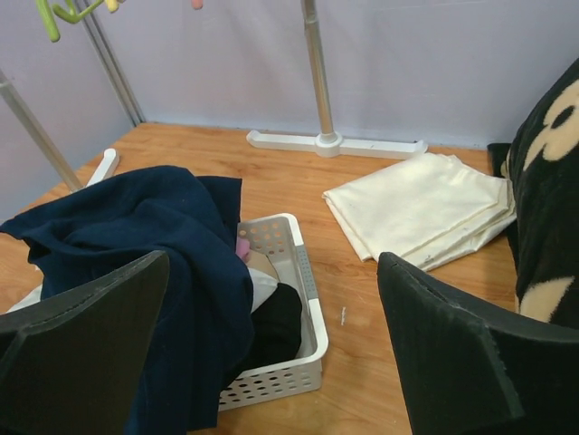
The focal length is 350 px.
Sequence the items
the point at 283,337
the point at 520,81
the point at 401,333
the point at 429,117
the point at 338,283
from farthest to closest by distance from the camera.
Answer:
the point at 429,117 → the point at 520,81 → the point at 338,283 → the point at 283,337 → the point at 401,333

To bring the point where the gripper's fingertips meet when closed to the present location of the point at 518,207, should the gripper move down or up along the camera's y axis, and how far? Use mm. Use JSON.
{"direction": "up", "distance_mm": 28}

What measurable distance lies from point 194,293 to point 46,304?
6.20 inches

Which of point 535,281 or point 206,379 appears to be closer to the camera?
point 206,379

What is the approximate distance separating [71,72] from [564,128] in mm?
979

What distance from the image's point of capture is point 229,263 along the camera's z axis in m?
0.269

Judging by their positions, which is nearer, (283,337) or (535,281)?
(535,281)

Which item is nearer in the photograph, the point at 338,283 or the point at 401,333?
the point at 401,333

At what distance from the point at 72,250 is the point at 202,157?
552mm

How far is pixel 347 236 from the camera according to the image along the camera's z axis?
0.525m

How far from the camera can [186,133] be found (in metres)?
0.894

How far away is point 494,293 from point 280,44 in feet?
1.924

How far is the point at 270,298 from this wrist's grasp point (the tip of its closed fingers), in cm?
21.5

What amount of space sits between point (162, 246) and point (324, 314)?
9.86 inches

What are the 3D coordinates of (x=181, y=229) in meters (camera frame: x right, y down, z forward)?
(-0.086, 0.012, 0.285)

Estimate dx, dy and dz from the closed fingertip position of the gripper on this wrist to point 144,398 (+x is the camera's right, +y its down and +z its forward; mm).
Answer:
(-78, 89, 58)

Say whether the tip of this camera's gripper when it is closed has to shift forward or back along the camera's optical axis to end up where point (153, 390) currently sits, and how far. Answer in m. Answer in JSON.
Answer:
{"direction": "forward", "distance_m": 0.061}

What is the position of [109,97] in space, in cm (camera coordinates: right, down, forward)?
(-48.3, -32.1, 95.3)

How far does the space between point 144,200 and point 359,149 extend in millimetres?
458

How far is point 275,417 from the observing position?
14.19 inches

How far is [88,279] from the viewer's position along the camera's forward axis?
0.869 feet

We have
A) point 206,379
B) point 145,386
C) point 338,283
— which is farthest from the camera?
point 338,283

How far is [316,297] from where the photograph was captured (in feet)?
1.178

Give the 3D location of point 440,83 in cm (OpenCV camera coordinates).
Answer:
(27.8, -23.8, 63.3)

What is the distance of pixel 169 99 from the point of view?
0.936 metres

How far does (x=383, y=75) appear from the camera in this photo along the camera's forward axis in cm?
66.8

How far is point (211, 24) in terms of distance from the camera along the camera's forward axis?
74.5cm
